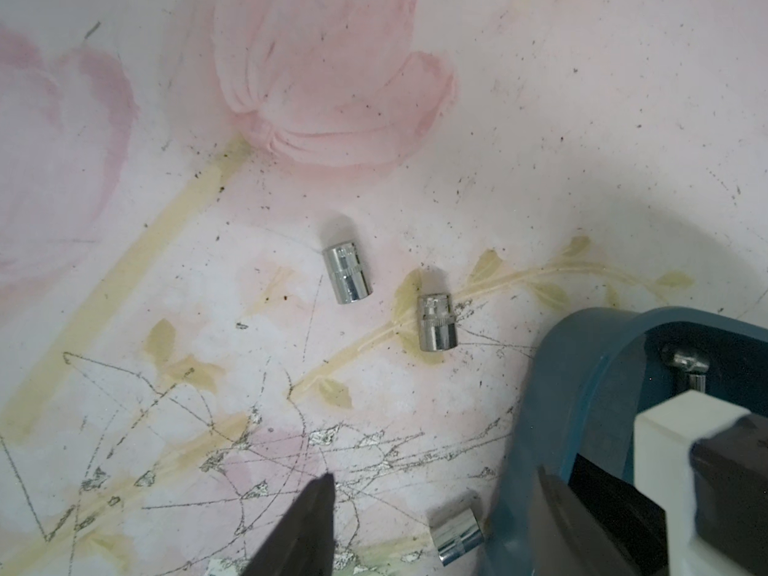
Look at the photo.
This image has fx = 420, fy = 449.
With 6 cm more along my pointing direction, would I still be short of the small ridged socket at (346, 273)? Return a boolean.
true
Is the gripper's aim off the small ridged socket at (346, 273) by no more than 2 cm? Return a boolean.
false
